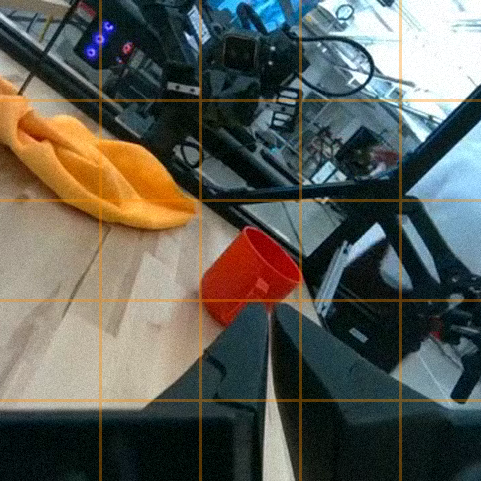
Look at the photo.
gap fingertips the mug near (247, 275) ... 349 millimeters
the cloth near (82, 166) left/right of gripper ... left
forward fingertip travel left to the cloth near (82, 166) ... 342 millimeters
